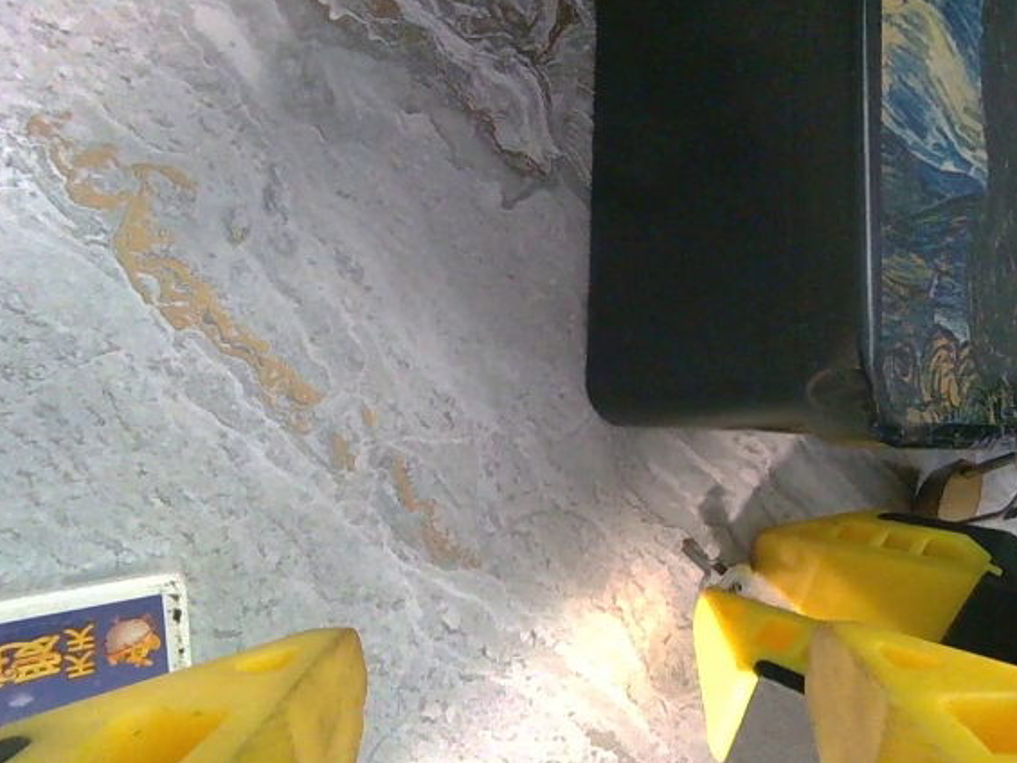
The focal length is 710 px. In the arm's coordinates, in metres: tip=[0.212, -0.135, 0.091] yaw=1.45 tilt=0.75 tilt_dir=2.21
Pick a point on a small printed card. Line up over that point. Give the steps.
Small printed card: pixel (78, 627)
Where the gripper would land: (383, 567)
Gap right in the image ≈ -0.056 m
Gap up in the image ≈ -0.001 m
Image right, in the arm's axes = (cos(yaw), sin(yaw)) = (cos(1.45), sin(1.45)) = (0.121, 0.993)
Image up, in the arm's axes = (-sin(yaw), cos(yaw)) = (-0.993, 0.121)
Move = gap right × image right + gap up × image up = -0.056 × (0.121, 0.993) + (-0.001) × (-0.993, 0.121) = (-0.006, -0.056) m
New position = tip + move = (0.212, -0.135) + (-0.006, -0.056) = (0.206, -0.191) m
Distance to move = √((-0.006)² + (-0.056)²) = 0.056 m
Lined up before the move (within 0.02 m)? 0.056 ≥ 0.02, so no
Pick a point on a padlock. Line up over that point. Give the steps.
Padlock: pixel (976, 488)
Where the gripper would land: (383, 567)
Gap right in the image ≈ 0.199 m
Gap up in the image ≈ 0.010 m
Image right, in the arm's axes = (cos(yaw), sin(yaw)) = (cos(1.45), sin(1.45)) = (0.121, 0.993)
Image up, in the arm's axes = (-sin(yaw), cos(yaw)) = (-0.993, 0.121)
Move = gap right × image right + gap up × image up = 0.199 × (0.121, 0.993) + 0.010 × (-0.993, 0.121) = (0.014, 0.199) m
New position = tip + move = (0.212, -0.135) + (0.014, 0.199) = (0.226, 0.064) m
Distance to move = √(0.014² + 0.199²) = 0.199 m
Lined up before the move (within 0.02 m)? 0.199 ≥ 0.02, so no
